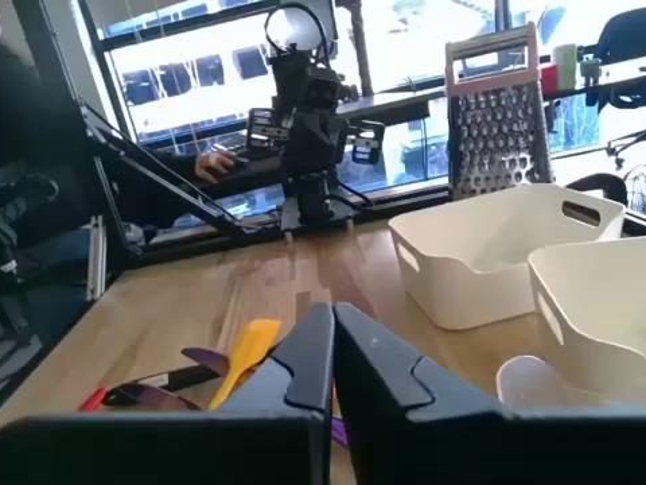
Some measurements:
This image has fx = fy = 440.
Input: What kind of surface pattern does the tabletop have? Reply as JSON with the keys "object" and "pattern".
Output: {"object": "tabletop", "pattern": "wood grain in strips of lighter and darker brown"}
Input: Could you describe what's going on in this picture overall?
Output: A dark two-fingered gripper reaches over a wooden tabletop with a few colorful utensils on the left and pale bins on the right. Behind the table are black mounted equipment, a metal grater and large bright windows. Someone's hand is visible at the left, near the windows.
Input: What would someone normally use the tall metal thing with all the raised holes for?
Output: Grating food such as cheese
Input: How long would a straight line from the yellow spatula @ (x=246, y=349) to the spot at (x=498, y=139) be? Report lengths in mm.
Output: 428 millimeters
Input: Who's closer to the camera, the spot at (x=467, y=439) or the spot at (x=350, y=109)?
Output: The spot at (x=467, y=439)
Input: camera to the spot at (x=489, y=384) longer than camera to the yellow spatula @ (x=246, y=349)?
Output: No
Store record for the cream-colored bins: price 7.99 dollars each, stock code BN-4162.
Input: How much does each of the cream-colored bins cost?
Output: Each bin costs 7.99 dollars.
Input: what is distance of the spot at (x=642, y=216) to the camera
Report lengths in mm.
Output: 555 millimeters
